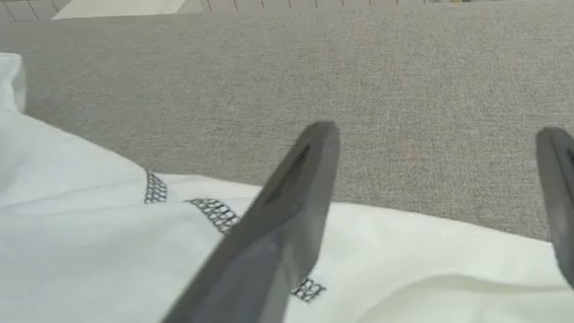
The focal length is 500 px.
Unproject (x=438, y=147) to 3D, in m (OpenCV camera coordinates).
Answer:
(0.071, -0.006, 0.232)

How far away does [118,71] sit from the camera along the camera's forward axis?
1.123ft

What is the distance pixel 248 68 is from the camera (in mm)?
317

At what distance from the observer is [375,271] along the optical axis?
7.12 inches

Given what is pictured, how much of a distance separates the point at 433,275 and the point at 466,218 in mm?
37

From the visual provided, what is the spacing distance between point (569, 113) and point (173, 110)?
21.2cm

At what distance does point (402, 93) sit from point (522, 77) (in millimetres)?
69

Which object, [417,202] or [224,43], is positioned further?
[224,43]

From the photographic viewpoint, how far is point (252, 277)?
0.080m

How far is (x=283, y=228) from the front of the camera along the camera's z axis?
87 millimetres

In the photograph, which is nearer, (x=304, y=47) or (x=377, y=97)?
(x=377, y=97)

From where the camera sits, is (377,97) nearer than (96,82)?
Yes

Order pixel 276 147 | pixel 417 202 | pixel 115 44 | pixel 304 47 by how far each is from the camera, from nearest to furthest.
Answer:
pixel 417 202 < pixel 276 147 < pixel 304 47 < pixel 115 44

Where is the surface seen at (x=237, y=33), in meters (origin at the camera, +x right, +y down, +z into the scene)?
(-0.034, -0.090, 0.360)

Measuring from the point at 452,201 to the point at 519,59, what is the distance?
11.7cm

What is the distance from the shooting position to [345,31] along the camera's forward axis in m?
0.333

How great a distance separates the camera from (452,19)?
0.318 metres

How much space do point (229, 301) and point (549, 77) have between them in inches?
9.42

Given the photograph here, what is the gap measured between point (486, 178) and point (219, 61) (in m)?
0.188

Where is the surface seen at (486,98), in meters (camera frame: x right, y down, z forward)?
(0.104, -0.032, 0.249)

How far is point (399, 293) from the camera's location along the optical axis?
0.176 meters

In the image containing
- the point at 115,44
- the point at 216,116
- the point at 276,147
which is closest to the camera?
the point at 276,147

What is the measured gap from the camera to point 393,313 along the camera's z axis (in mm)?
174
